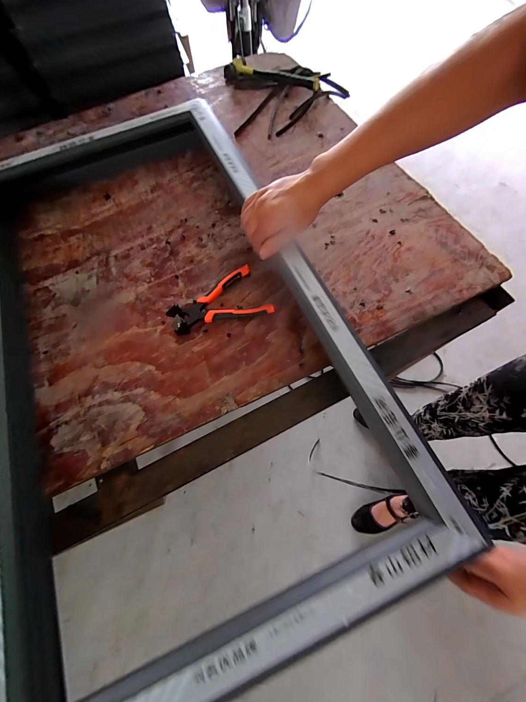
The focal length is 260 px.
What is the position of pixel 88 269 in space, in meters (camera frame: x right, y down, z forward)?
(-0.336, -0.157, 0.496)

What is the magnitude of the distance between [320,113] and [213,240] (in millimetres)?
461

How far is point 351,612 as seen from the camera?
0.785ft

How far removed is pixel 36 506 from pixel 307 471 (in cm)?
91.4

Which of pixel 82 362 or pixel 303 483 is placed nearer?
pixel 82 362

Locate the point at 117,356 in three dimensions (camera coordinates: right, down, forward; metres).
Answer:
(-0.241, 0.009, 0.429)

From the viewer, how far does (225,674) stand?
0.752 feet

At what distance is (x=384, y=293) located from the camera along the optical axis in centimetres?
44.6

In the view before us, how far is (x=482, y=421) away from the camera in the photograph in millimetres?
594

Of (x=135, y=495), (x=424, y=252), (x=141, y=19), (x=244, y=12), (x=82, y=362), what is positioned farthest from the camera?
(x=244, y=12)

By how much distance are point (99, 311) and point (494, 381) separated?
0.795 meters

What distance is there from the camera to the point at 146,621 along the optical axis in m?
0.861

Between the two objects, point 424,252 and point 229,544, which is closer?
point 424,252

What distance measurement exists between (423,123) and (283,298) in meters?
0.269

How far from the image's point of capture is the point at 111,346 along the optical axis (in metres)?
0.438

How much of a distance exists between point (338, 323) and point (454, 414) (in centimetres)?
53.9

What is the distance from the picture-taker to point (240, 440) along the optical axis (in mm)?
388

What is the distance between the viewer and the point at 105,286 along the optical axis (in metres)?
0.483

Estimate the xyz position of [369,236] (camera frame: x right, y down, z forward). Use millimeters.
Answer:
(203, -219, 494)

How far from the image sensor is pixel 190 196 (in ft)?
1.835

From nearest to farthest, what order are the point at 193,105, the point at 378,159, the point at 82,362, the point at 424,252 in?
the point at 378,159 → the point at 82,362 → the point at 424,252 → the point at 193,105

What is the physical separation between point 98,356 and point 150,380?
0.349 ft

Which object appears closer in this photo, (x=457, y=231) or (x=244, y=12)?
(x=457, y=231)
